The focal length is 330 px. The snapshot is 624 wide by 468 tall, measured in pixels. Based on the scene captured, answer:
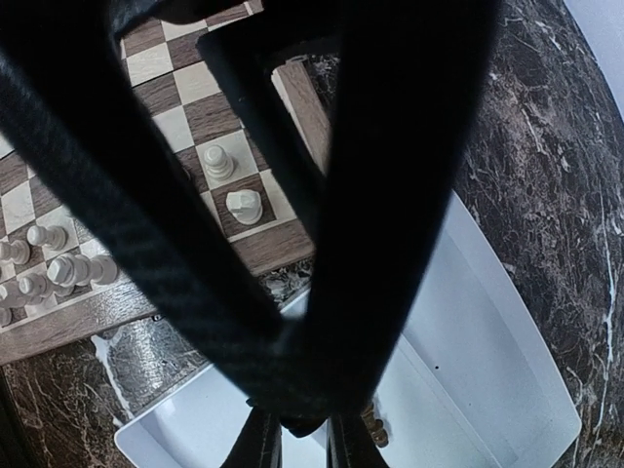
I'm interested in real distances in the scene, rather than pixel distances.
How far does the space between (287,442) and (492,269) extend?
18.9cm

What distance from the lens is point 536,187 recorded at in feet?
0.786

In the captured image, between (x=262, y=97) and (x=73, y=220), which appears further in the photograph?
(x=73, y=220)

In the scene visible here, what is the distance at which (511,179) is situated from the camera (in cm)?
23.7

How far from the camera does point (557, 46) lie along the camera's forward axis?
0.264 m

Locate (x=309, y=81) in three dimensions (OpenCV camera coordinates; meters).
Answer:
(0.004, -0.098, 0.199)

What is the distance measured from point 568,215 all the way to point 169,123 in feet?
1.108

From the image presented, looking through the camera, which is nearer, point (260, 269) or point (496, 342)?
point (260, 269)

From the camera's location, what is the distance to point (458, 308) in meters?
0.220

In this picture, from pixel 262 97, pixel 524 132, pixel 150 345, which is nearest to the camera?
pixel 262 97

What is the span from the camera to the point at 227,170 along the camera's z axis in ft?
0.613

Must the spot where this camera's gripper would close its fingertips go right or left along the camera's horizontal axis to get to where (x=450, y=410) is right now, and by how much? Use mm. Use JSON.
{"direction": "right", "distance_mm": 112}

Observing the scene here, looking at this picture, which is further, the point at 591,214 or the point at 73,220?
the point at 591,214

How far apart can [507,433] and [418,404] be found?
4.13 inches

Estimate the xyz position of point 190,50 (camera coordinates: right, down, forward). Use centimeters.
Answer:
(-7.6, -12.4, 19.3)

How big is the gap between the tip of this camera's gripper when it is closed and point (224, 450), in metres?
0.152

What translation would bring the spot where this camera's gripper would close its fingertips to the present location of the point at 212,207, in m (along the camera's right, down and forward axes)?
(-0.053, -0.068, 0.093)

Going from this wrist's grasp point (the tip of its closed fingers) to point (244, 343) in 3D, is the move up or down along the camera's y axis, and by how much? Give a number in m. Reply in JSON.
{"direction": "up", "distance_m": 0.038}

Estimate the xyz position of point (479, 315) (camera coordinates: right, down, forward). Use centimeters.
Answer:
(13.2, 6.0, 22.2)

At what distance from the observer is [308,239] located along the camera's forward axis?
19.1cm

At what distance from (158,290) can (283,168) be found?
0.165 ft

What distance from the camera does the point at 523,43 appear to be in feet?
0.840

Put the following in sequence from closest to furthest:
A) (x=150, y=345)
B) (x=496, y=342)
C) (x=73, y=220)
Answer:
(x=73, y=220)
(x=150, y=345)
(x=496, y=342)

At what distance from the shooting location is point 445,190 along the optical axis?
0.094 feet

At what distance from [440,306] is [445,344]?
1.14 inches

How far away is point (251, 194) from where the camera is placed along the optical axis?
17.9 cm

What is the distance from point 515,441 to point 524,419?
0.022 meters
